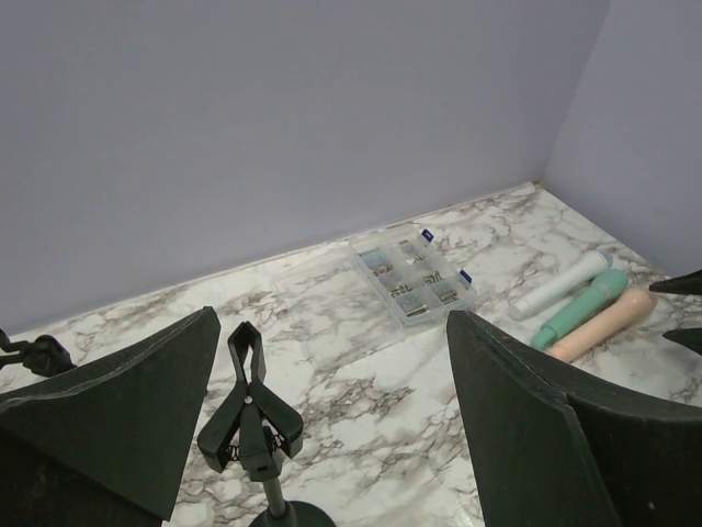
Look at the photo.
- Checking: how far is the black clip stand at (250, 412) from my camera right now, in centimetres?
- 21.9 cm.
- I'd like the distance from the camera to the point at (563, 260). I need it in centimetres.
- 79.4 cm.
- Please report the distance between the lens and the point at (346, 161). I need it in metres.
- 0.715 m.
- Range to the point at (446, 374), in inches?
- 23.7 in.
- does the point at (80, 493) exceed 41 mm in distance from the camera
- Yes.
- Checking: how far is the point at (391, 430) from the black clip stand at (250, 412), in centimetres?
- 35.9 cm.
